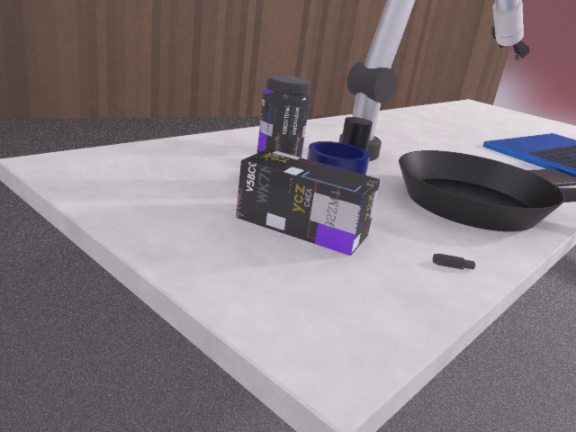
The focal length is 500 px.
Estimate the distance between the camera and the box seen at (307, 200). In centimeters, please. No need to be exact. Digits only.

55

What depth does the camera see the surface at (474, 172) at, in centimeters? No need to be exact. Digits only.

84

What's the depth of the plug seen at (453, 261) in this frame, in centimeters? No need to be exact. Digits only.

55

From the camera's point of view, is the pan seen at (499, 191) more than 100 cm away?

nope

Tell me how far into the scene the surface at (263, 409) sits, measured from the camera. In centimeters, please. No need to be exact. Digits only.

130

